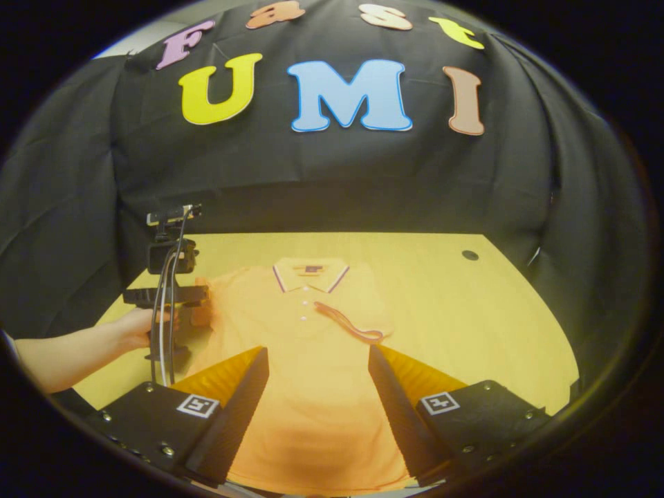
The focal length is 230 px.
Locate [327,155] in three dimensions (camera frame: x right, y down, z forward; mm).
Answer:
(-9, -306, 584)

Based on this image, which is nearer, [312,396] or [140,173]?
[312,396]

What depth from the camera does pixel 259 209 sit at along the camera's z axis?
0.656 meters

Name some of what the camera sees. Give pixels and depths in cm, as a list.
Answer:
- orange polo shirt [303,360]: 30.0 cm

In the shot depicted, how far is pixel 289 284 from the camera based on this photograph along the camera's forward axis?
45.5 centimetres

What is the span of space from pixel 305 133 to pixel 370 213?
0.337 metres

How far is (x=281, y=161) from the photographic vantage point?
59.0cm

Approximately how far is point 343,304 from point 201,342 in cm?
27.5

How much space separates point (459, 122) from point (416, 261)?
529 millimetres

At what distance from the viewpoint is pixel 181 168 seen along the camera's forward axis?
1.889 feet

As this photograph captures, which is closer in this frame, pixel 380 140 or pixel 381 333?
pixel 381 333

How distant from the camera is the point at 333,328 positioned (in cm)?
35.7

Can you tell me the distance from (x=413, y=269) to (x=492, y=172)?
51.6 cm

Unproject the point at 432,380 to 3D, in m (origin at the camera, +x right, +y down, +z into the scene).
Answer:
(0.055, 0.078, 0.088)

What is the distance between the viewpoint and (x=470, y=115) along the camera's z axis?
475 mm

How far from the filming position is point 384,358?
124mm

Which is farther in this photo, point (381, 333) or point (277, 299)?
point (277, 299)

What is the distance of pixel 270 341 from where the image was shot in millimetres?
326
